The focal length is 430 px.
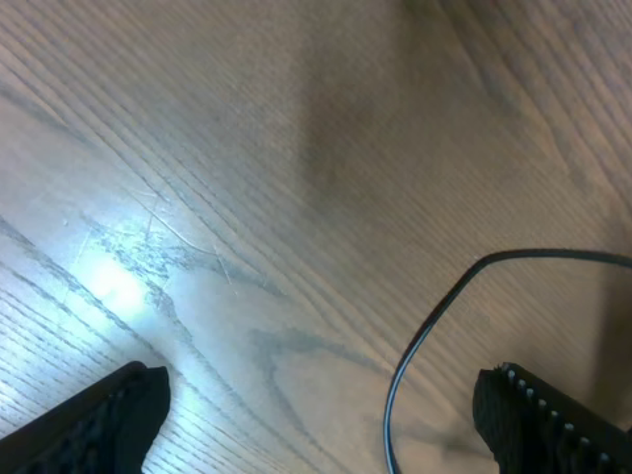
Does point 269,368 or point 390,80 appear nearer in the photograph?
point 390,80

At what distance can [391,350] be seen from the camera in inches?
11.42

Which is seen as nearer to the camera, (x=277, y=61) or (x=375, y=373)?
(x=277, y=61)

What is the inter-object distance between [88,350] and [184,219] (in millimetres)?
100

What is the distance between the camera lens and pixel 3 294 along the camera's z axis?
0.249 meters

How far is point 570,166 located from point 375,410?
213 millimetres

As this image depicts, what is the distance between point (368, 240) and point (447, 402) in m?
0.134

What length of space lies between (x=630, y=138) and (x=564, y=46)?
8.1 centimetres

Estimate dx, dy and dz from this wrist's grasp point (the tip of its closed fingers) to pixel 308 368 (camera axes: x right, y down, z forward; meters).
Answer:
(-0.006, 0.053, 0.188)

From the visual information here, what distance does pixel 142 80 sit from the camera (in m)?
0.239

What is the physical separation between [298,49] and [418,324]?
191 mm

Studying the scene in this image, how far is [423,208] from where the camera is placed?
275 millimetres

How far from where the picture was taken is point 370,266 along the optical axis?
277 millimetres

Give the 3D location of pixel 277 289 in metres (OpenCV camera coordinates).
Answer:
(-0.024, 0.033, 0.271)

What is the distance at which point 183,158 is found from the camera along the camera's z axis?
0.249 metres

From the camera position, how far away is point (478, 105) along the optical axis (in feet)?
0.879

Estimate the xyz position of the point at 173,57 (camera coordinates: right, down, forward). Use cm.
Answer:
(-8.0, -10.0, 23.9)

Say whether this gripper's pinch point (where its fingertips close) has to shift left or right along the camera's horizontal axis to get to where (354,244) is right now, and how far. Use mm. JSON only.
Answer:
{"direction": "right", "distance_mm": 24}

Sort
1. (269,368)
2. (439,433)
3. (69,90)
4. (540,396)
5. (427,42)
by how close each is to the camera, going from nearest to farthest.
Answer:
(540,396), (69,90), (427,42), (269,368), (439,433)

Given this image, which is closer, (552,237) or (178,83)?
(178,83)

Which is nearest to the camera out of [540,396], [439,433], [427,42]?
[540,396]

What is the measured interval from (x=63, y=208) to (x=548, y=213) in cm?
30.6

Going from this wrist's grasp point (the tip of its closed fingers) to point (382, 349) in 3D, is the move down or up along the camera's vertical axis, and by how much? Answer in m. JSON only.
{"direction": "down", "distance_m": 0.042}

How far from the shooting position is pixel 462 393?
11.95 inches

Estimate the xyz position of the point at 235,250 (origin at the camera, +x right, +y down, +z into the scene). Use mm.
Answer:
(-49, 8, 263)

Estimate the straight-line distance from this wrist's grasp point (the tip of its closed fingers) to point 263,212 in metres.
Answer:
0.176

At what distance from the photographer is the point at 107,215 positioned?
0.817ft
